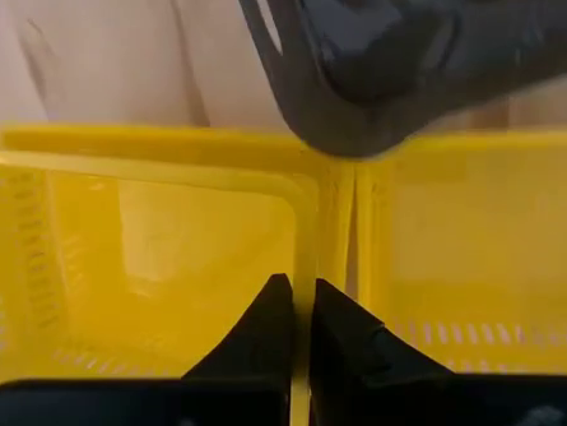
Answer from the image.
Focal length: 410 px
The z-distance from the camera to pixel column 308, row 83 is 19 cm.
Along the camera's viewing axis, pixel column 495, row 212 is 19 cm out.
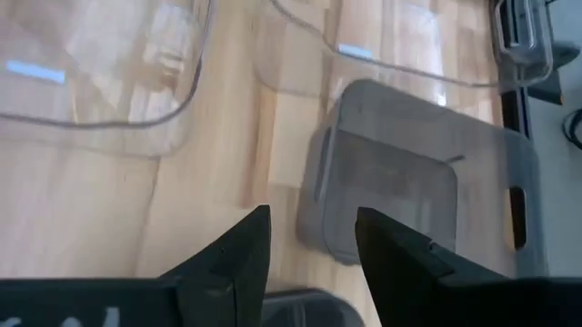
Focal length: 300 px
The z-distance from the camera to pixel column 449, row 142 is 30 cm.
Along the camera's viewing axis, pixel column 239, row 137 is 27 cm out.
